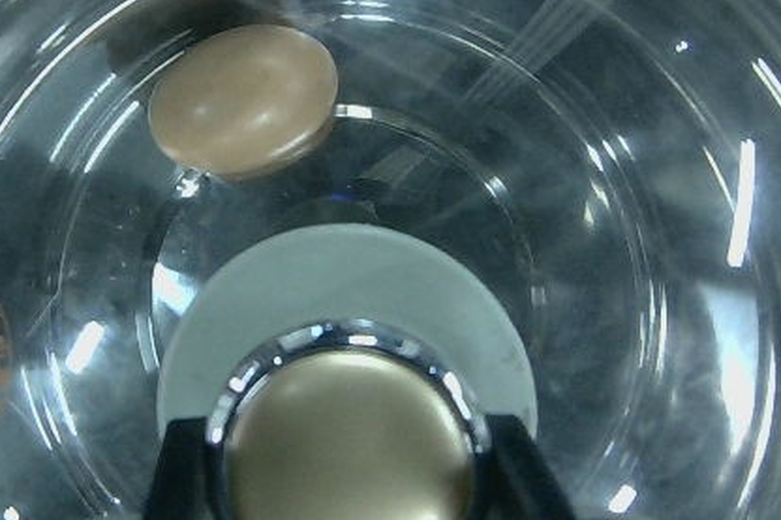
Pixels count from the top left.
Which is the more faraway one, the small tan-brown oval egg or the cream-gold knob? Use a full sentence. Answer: When the small tan-brown oval egg and the cream-gold knob are compared by camera distance, the farther is the small tan-brown oval egg.
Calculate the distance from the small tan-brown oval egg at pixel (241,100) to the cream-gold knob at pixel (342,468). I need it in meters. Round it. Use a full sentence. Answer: distance from the small tan-brown oval egg to the cream-gold knob is roughly 0.14m
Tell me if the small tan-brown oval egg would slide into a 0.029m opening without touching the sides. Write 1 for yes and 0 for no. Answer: 0
